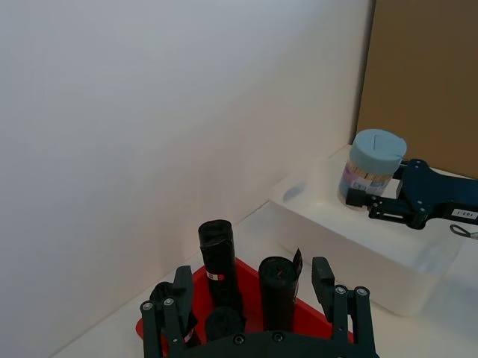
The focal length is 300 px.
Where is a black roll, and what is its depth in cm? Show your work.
Location: (279, 272)
Endpoints: (261, 290), (296, 290)
Size in pixels = 296 − 261 = 35 px
Physical size ≈ 4.0 cm
Distance from the camera = focal length × physical size ÷ size in pixels = 300 × 4.0 ÷ 35 = 34.3 cm
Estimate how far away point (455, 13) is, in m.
0.619
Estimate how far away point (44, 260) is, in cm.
38.2
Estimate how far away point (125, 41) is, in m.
0.367
